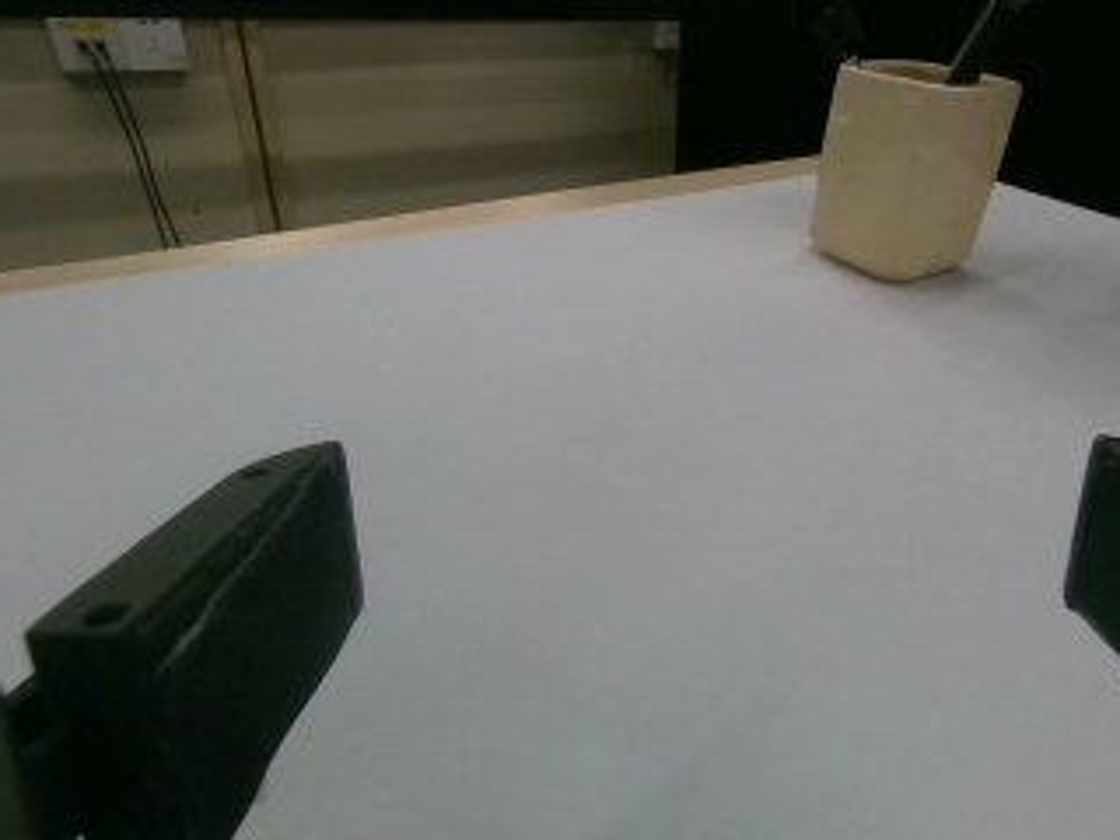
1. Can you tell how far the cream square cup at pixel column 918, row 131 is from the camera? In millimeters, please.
396 mm
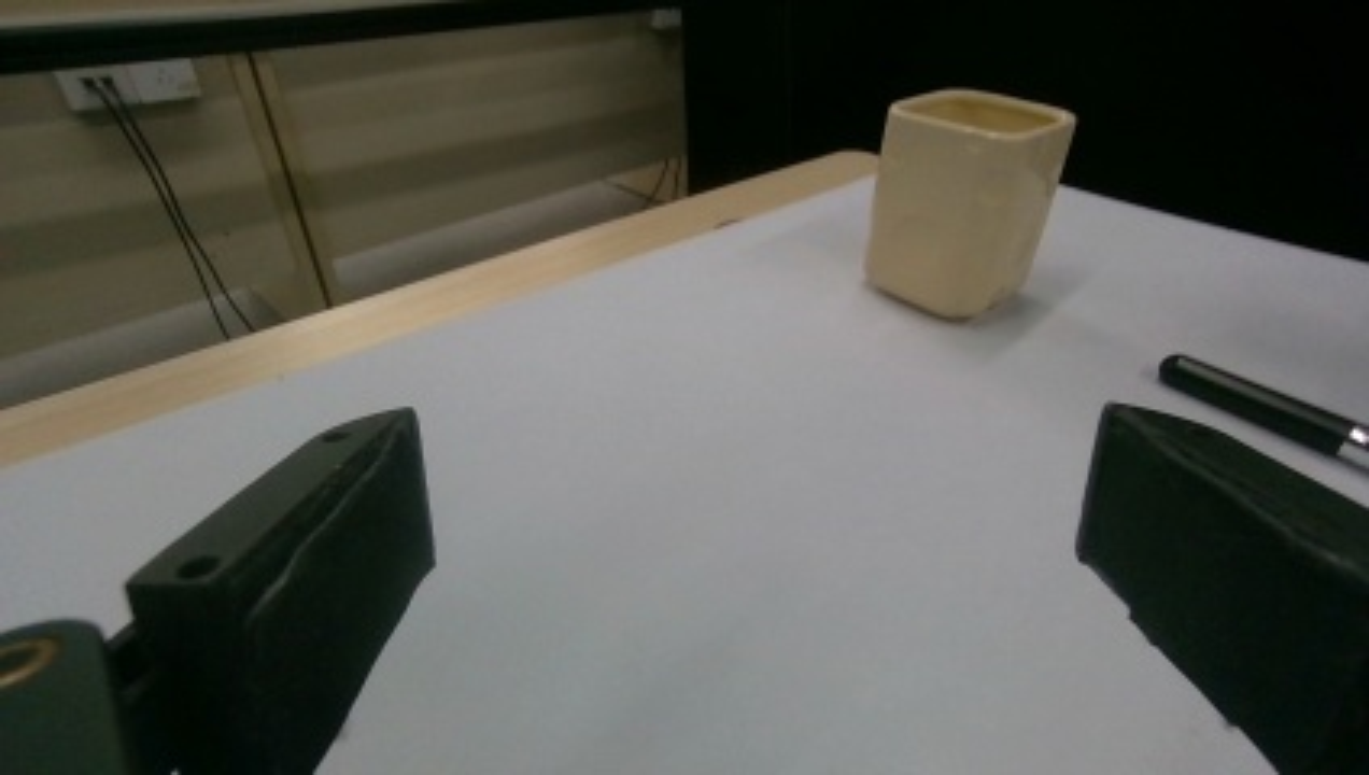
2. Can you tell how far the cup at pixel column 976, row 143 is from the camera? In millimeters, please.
350 mm
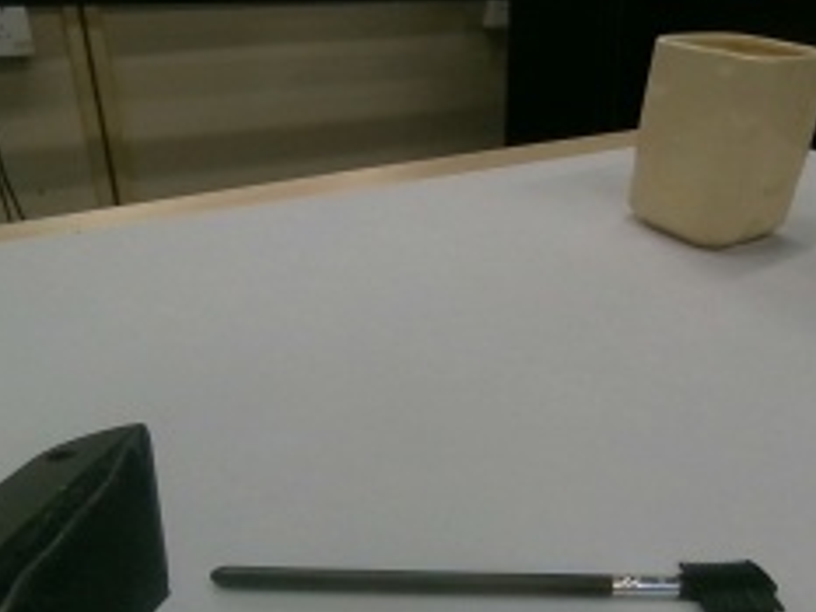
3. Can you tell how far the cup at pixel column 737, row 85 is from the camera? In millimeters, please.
405 mm
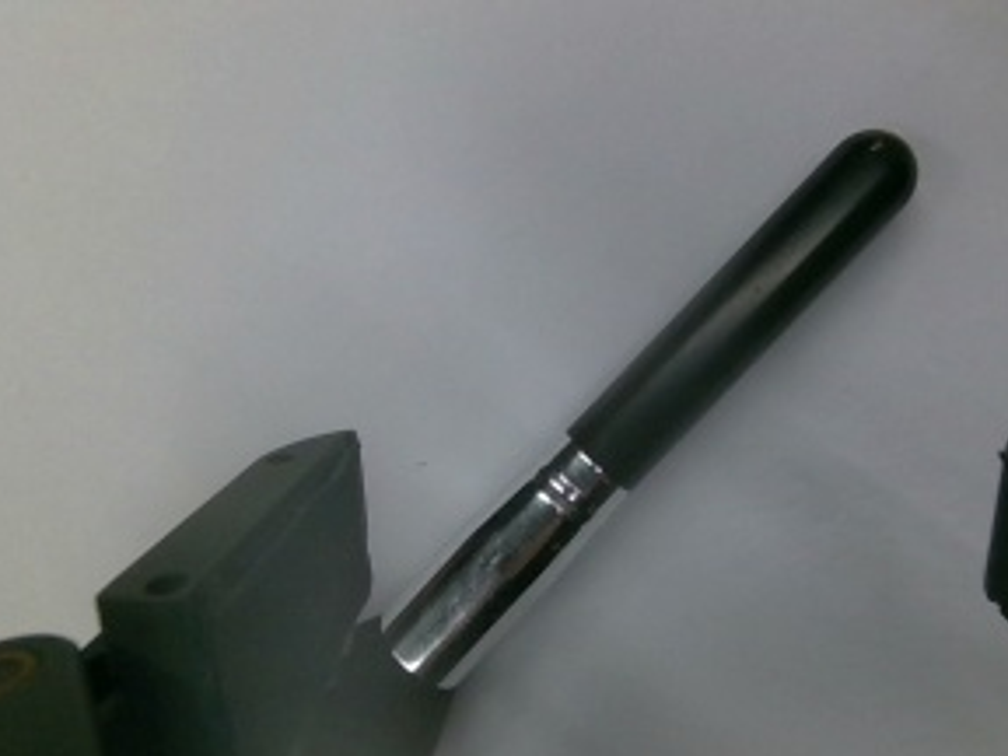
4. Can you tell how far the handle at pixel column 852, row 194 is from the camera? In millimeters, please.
132 mm
